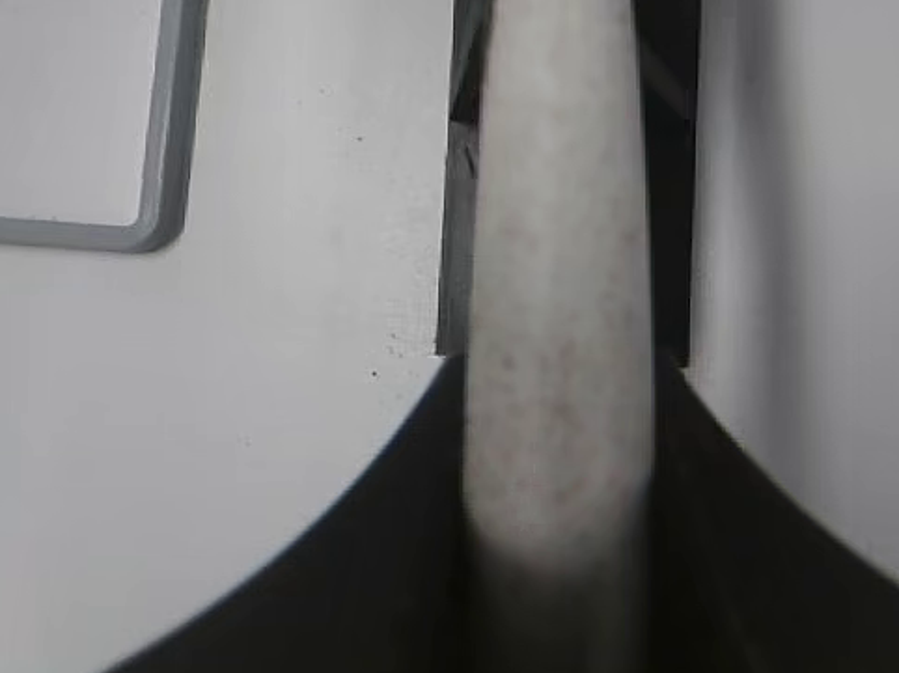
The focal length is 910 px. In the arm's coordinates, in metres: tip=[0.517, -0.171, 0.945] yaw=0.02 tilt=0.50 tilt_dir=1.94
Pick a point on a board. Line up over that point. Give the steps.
Board: pixel (82, 101)
Spot straight below the gripper: (560, 426)
Offset right in the picture ≈ -0.180 m
Offset up in the picture ≈ 0.075 m
Picture right, in the arm's axes = (cos(yaw), sin(yaw)) = (cos(0.02), sin(0.02)) = (1.000, 0.020)
Picture up, in the arm's axes = (-sin(yaw), cos(yaw)) = (-0.020, 1.000)
Move = offset right × picture right + offset up × picture up = -0.180 × (1.000, 0.020) + 0.075 × (-0.020, 1.000) = (-0.181, 0.071) m
New position = tip + move = (0.517, -0.171) + (-0.181, 0.071) = (0.336, -0.100) m
Distance to move = √((-0.181)² + 0.071²) = 0.194 m
Lined up before the move (within 0.02 m)? 0.194 ≥ 0.02, so no
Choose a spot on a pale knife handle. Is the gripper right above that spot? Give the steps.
Pale knife handle: pixel (554, 194)
Spot straight below the gripper: (560, 426)
Offset right in the picture ≈ 0.006 m
Offset up in the picture ≈ 0.027 m
Picture right, in the arm's axes = (cos(yaw), sin(yaw)) = (cos(0.02), sin(0.02)) = (1.000, 0.020)
Picture up, in the arm's axes = (-sin(yaw), cos(yaw)) = (-0.020, 1.000)
Move = offset right × picture right + offset up × picture up = 0.006 × (1.000, 0.020) + 0.027 × (-0.020, 1.000) = (0.005, 0.027) m
New position = tip + move = (0.517, -0.171) + (0.005, 0.027) = (0.522, -0.144) m
Distance to move = √(0.005² + 0.027²) = 0.027 m
Lined up (within 0.02 m)? 0.027 ≥ 0.02, so no
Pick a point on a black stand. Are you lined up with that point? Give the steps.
Black stand: pixel (676, 101)
Spot straight below the gripper: (560, 426)
Offset right in the picture ≈ 0.010 m
Offset up in the picture ≈ 0.067 m
Picture right, in the arm's axes = (cos(yaw), sin(yaw)) = (cos(0.02), sin(0.02)) = (1.000, 0.020)
Picture up, in the arm's axes = (-sin(yaw), cos(yaw)) = (-0.020, 1.000)
Move = offset right × picture right + offset up × picture up = 0.010 × (1.000, 0.020) + 0.067 × (-0.020, 1.000) = (0.009, 0.067) m
New position = tip + move = (0.517, -0.171) + (0.009, 0.067) = (0.526, -0.104) m
Distance to move = √(0.009² + 0.067²) = 0.068 m
Lined up (within 0.02 m)? 0.068 ≥ 0.02, so no
